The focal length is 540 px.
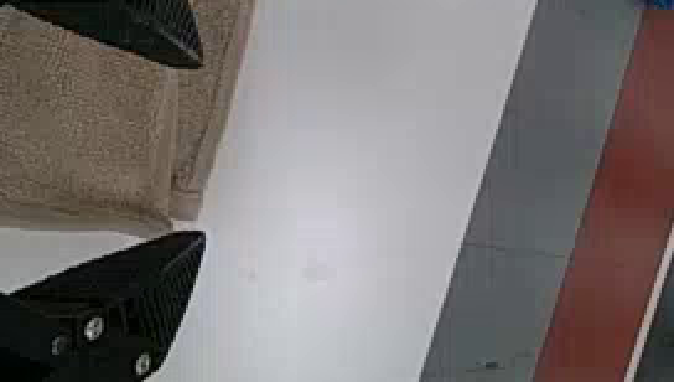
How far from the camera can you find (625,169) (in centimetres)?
208.1

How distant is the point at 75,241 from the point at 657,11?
7.475 ft

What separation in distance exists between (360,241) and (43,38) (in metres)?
0.202

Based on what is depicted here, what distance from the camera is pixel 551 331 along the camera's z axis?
6.723 ft

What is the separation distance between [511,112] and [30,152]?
152.5 cm

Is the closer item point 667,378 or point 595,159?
point 595,159

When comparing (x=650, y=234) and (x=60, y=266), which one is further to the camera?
(x=650, y=234)

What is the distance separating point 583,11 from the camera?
1.665 meters

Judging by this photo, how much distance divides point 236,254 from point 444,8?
19.6 centimetres

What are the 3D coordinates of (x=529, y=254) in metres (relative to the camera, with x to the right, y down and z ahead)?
(0.669, 0.219, 1.831)

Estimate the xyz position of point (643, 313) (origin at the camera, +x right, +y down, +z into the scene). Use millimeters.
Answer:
(1481, 597, 2503)

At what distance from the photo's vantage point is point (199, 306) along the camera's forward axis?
0.296m

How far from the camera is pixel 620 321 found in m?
2.379

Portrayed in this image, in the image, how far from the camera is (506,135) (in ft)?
5.250

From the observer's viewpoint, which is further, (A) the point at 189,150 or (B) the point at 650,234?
(B) the point at 650,234

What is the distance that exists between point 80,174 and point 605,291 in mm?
2386

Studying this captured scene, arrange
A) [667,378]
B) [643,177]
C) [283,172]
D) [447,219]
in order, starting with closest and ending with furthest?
[283,172], [447,219], [643,177], [667,378]

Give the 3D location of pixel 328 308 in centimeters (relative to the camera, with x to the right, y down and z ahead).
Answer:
(-0.4, 7.2, 34.3)

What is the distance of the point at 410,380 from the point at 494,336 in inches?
61.16

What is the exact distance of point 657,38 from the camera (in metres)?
1.978

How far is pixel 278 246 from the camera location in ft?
1.026

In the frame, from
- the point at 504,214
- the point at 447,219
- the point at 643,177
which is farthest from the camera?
the point at 643,177

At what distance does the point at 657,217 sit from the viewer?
2.352 metres
